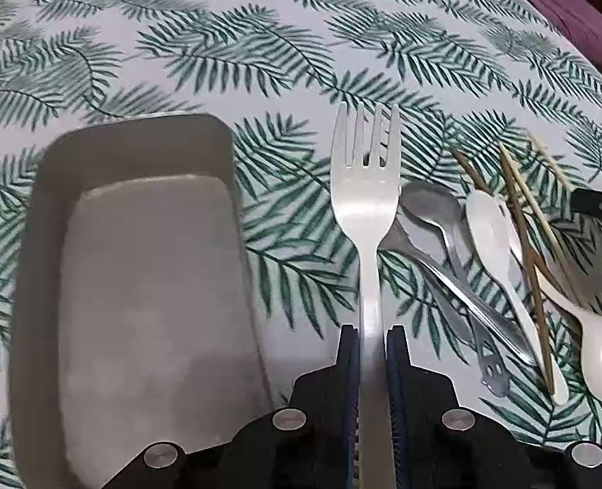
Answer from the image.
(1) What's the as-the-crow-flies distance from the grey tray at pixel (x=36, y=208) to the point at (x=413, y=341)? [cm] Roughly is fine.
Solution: 23 centimetres
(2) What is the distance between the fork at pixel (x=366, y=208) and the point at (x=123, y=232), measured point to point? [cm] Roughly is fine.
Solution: 16 centimetres
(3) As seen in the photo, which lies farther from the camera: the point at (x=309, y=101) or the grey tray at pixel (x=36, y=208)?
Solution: the point at (x=309, y=101)
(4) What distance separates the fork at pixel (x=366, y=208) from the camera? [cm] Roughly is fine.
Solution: 16 centimetres
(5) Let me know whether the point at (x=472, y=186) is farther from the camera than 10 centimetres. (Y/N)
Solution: Y
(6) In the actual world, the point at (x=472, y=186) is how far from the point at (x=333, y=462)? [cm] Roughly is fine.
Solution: 28 centimetres
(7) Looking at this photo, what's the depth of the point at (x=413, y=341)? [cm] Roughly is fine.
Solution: 23 centimetres
